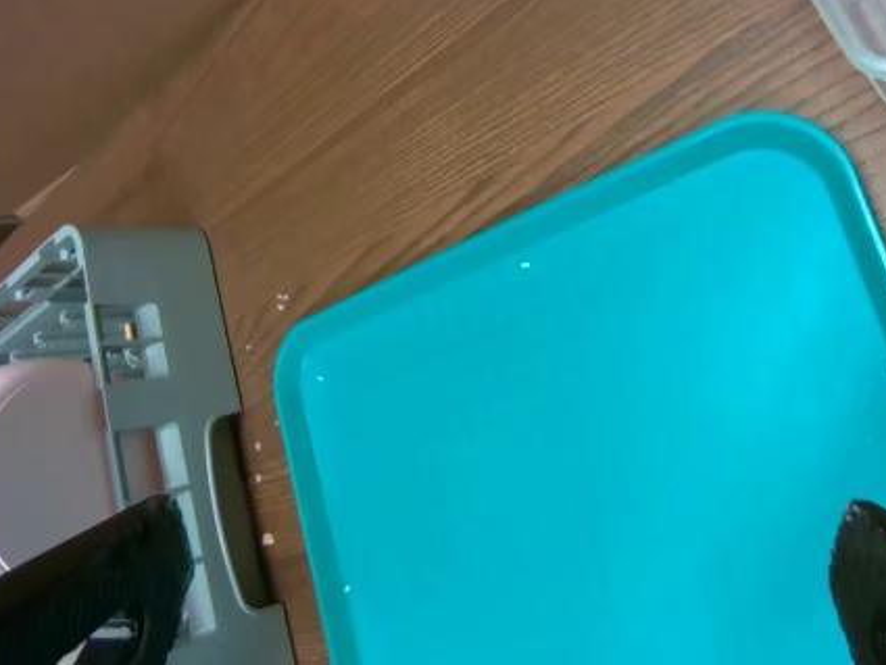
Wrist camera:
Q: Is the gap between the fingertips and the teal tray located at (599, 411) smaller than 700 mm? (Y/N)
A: Y
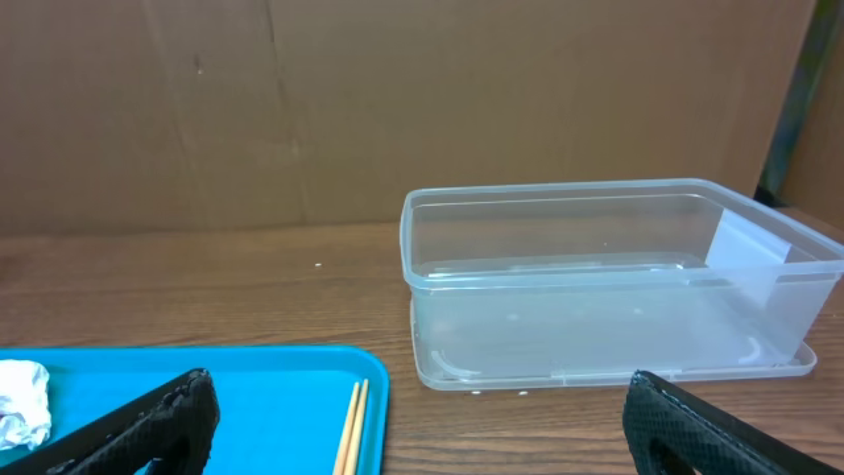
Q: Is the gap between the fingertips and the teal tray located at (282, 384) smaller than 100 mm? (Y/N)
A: N
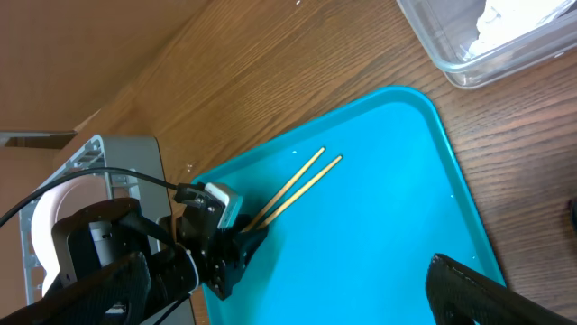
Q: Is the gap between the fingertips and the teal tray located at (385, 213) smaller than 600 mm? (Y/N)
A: Y
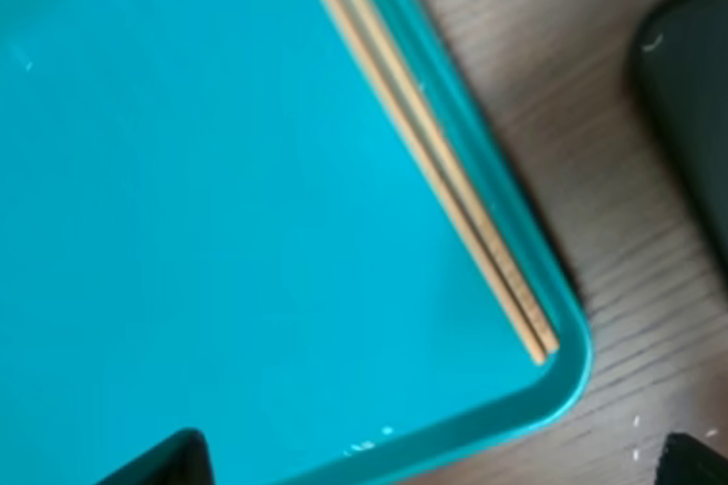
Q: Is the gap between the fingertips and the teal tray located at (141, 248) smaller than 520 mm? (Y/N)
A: Y
